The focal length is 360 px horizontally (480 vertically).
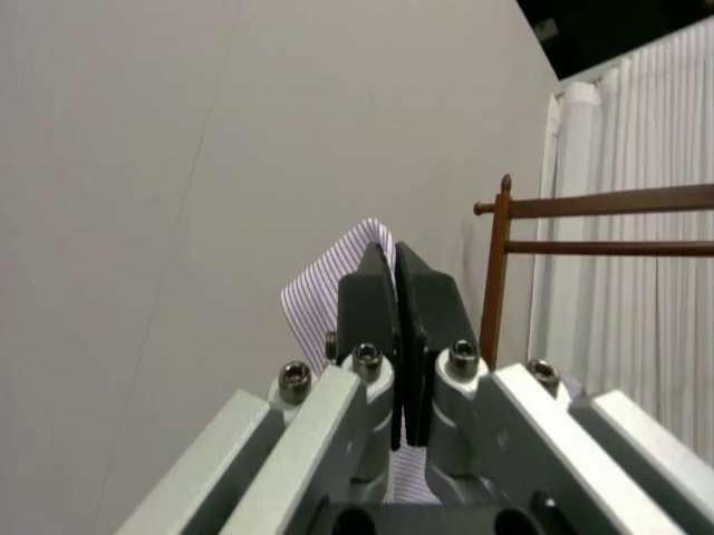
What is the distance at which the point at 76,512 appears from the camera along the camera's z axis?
0.46 meters

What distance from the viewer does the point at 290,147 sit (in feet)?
2.19

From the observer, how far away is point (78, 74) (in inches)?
18.25

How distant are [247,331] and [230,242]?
0.384ft

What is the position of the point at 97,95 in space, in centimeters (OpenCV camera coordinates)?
(-34.1, -17.4, 47.7)

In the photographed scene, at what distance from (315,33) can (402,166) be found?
0.972 ft

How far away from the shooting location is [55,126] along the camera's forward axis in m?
0.45

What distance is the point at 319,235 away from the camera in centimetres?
71.1

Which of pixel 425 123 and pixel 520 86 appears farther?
pixel 520 86

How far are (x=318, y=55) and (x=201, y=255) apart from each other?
1.212 feet

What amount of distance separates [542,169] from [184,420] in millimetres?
1327

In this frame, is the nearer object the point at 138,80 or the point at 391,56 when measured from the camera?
the point at 138,80

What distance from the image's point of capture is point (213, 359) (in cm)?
58.1

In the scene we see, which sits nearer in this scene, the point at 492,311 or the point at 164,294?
the point at 164,294

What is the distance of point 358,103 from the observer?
771 millimetres

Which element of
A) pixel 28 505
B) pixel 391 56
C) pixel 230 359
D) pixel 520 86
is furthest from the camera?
pixel 520 86

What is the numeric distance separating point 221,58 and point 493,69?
903 mm

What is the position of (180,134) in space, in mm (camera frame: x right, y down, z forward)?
(-263, -153, 544)

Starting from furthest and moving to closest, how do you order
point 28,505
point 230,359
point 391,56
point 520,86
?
point 520,86 → point 391,56 → point 230,359 → point 28,505

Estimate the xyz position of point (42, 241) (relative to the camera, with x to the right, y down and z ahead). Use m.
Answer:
(-0.383, -0.026, 0.442)

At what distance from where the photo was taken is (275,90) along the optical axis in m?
0.64

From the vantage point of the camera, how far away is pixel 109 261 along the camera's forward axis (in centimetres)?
48.8

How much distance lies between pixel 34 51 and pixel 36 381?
30.1 centimetres
